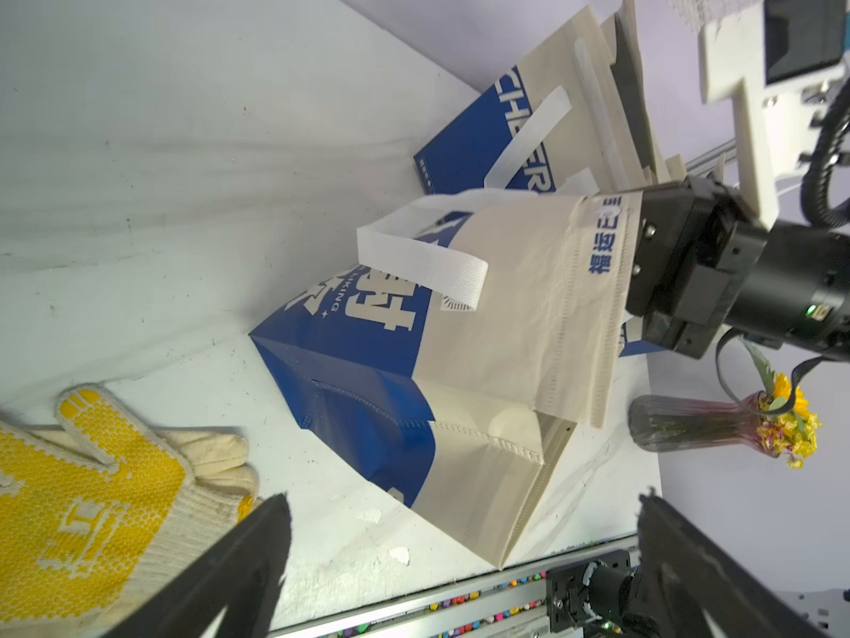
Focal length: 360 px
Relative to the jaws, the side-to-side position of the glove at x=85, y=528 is 28 cm to the left.
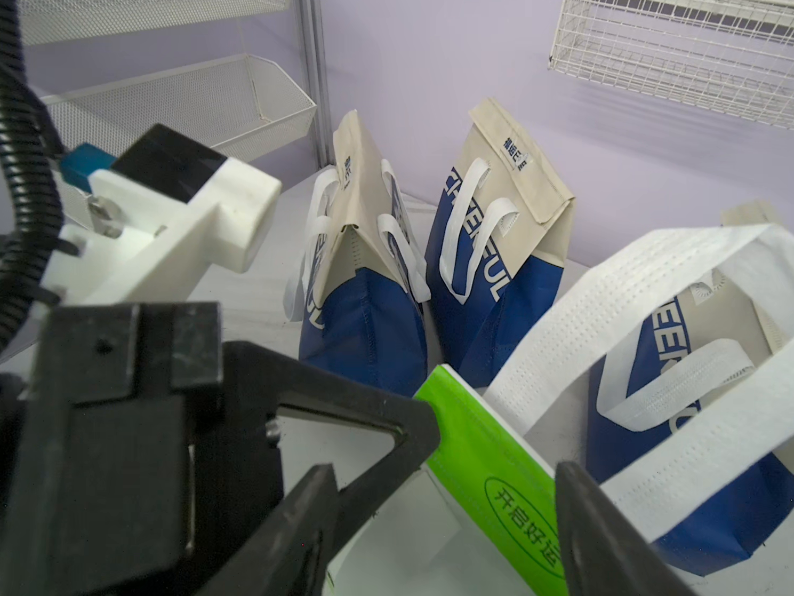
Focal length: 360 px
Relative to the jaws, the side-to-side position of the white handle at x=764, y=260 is 10 cm to the right.
